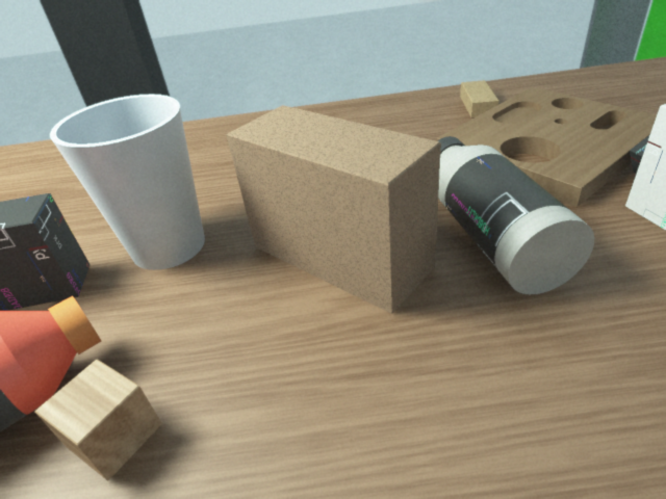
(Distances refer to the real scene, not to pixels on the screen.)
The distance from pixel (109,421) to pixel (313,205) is 5.9 inches.
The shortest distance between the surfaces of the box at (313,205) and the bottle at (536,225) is 0.9 inches.
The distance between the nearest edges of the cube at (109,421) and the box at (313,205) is 5.0 inches.
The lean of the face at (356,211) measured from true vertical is 0°.
